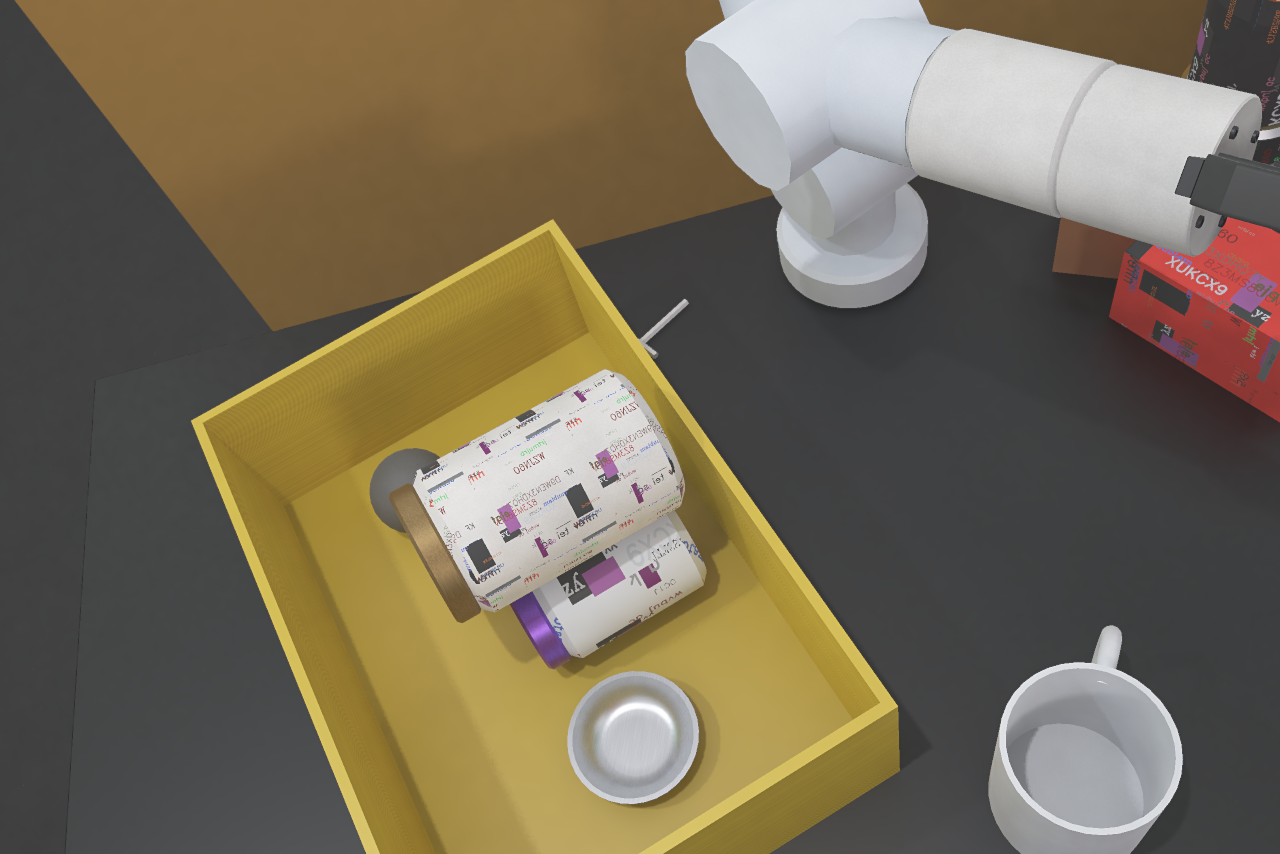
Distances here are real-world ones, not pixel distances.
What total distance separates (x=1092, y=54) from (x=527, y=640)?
3.016 feet

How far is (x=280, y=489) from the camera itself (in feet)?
2.774

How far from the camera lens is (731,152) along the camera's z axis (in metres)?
0.601

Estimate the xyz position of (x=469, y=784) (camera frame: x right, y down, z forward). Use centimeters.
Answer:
(-10.2, 21.4, 73.5)

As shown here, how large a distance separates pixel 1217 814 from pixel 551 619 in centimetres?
37.5

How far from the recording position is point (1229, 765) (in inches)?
26.15

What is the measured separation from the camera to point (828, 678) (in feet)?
2.341

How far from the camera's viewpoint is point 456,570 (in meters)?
0.639

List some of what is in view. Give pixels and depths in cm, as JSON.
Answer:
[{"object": "bowl", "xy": [633, 737], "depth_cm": 72.7}, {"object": "hex key", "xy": [660, 327], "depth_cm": 87.7}]

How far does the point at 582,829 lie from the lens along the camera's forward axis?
709 millimetres

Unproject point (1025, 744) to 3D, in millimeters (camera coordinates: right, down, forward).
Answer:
(215, 177, 686)

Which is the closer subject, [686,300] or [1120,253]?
[1120,253]

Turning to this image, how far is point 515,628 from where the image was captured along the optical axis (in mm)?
781

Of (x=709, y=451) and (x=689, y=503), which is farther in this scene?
(x=689, y=503)

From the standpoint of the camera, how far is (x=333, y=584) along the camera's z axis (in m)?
0.822

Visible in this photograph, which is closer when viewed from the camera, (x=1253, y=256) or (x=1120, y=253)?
(x=1253, y=256)

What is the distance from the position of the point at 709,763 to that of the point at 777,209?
41.5cm

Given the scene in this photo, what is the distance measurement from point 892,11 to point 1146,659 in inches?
15.59
